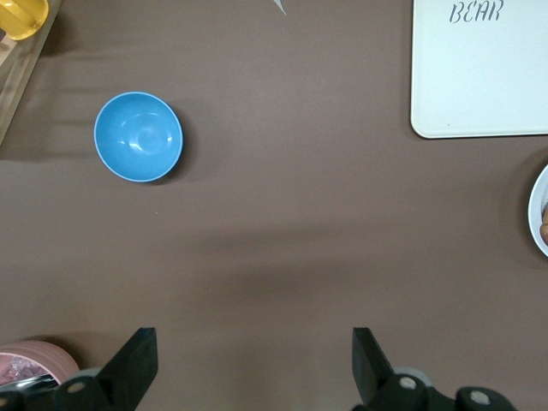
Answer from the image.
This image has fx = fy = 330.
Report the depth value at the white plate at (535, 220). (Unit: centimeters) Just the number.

54.3

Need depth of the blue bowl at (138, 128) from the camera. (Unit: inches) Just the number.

21.1

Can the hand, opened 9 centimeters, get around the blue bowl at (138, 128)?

no

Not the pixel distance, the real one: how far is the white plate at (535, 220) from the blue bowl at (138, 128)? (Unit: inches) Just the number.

26.4

